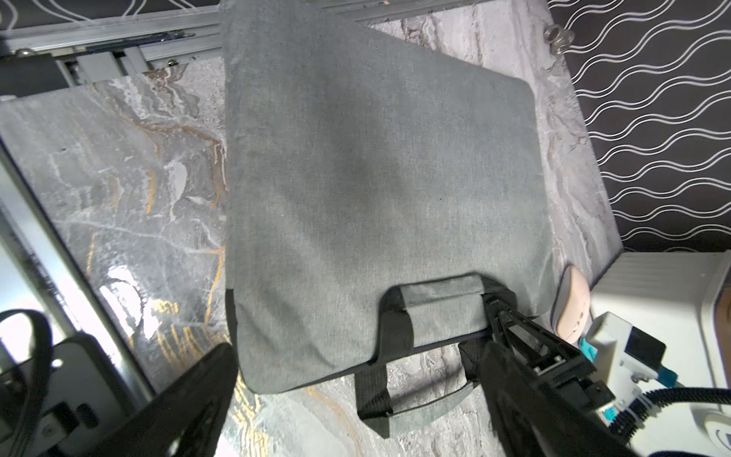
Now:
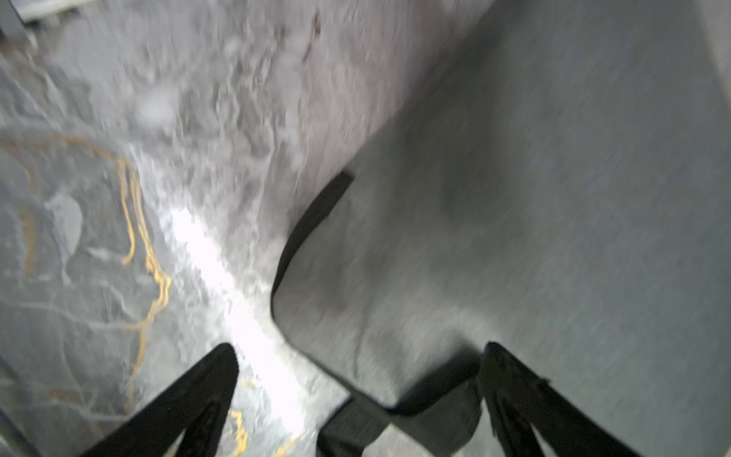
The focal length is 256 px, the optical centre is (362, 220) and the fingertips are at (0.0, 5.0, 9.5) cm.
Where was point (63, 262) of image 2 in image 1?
[171, 205]
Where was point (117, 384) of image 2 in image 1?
[200, 296]
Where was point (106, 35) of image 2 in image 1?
[210, 71]
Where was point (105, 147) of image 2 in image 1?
[205, 133]
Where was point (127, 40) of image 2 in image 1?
[222, 75]
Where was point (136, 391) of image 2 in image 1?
[213, 302]
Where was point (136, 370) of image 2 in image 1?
[215, 285]
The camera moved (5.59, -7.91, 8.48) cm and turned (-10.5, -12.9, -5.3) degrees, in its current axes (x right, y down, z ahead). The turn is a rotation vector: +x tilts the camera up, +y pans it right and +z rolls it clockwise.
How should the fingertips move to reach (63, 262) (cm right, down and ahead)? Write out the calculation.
Same point in image 1: (171, 205)
Lens distortion: small
Without the rotation = (171, 205) rotated by (10.5, 12.9, 5.3) degrees = (249, 148)
Parallax in x = 249 - 63 = 186 px
Pixels from centre = 249 - 362 = -113 px
Depth = (focal length × move right - pixels from centre × move ahead) / parallax = (256 × 5.59 - (-113) × 8.48) / 186 = (1431.04 - (-958.24)) / 186 = 2389.28 / 186 = 12.8 cm
Right of the camera = (x - centre x) × depth / focal length = (63 - 362) × 12.8 / 256 = -15.0 cm
Down from the camera = (y - centre y) × depth / focal length = (262 - 220) × 12.8 / 256 = 2.1 cm
From the fingertips = (right, down, depth) - fingertips = (-15.0, 2.1, 12.8) - (0.0, 5.0, 9.5) = (-15.0, -2.9, 3.3) cm
Between the fingers? no
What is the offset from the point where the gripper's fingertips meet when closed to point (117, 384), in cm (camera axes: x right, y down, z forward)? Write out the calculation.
Same point in image 1: (200, 296)
Lens distortion: small
Without the rotation = (200, 296) rotated by (10.5, 12.9, 5.3) degrees = (272, 231)
Parallax in x = 272 - 117 = 155 px
Pixels from centre = 272 - 362 = -90 px
Depth = (focal length × move right - pixels from centre × move ahead) / parallax = (256 × 5.59 - (-90) × 8.48) / 155 = (1431.04 - (-763.2)) / 155 = 2194.24 / 155 = 14.2 cm
Right of the camera ≈ -13.6 cm
Down from the camera ≈ 8.6 cm
From the fingertips = (right, down, depth) - fingertips = (-13.6, 8.6, 14.2) - (0.0, 5.0, 9.5) = (-13.6, 3.6, 4.7) cm
Between the fingers? no
